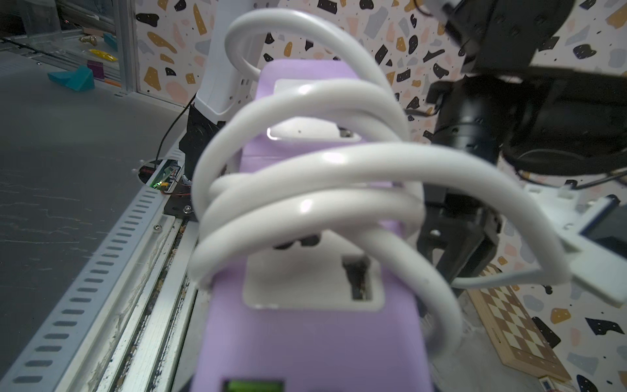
Operator: How far is the surface at (x=542, y=348) beyond the surface at (x=87, y=295) as seen from the camera in centimeters? Tell me briefly.
Robot: by 17.3 centimeters
Operator: which one closer to camera, the surface at (x=102, y=260) or the surface at (x=453, y=133)? Tell me briefly.
Robot: The surface at (x=453, y=133).
Operator: Would you say the surface at (x=168, y=52) sits under 34 centimeters away from the camera?
Robot: no
